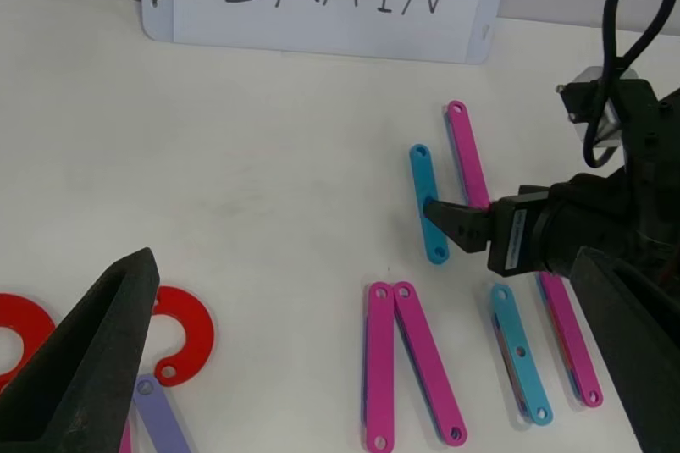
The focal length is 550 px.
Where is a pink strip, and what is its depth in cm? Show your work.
Pixel: (410, 310)
Endpoints: (399, 283), (457, 445)
Span in the image = √((457 − 399)² + (445 − 283)²) = 172 px
Physical span ≈ 12.8 cm
Depth = focal length × physical span ÷ span in the image = 550 × 12.8 ÷ 172 = 40.9 cm
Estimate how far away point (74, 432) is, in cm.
7.8
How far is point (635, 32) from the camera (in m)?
0.71
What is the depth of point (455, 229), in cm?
39.8
